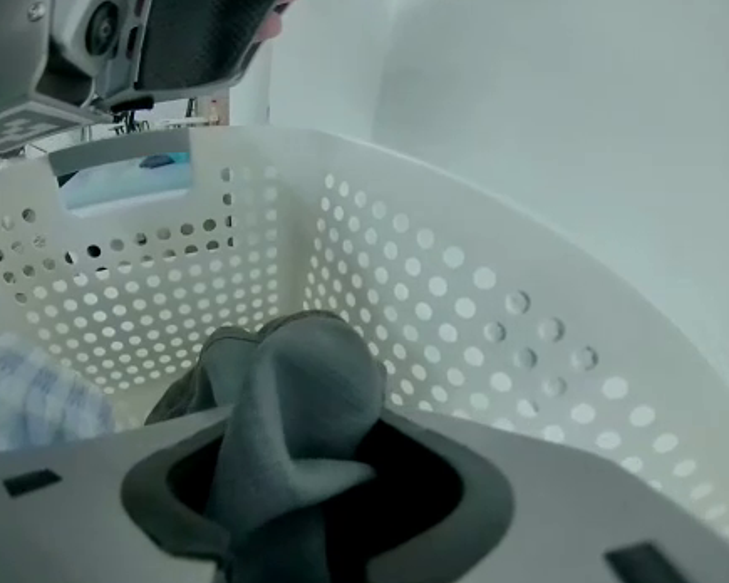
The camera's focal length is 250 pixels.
In the comparison between the surface at (403, 138) and the surface at (436, 129), the closer to the camera is the surface at (436, 129).
A straight line from the surface at (329, 124) to the surface at (436, 129) would be 6.5 inches long.
The surface at (304, 59) appears at a camera distance of 10.4 inches.
In this image, the depth of the surface at (433, 126) is roughly 12.3 inches.
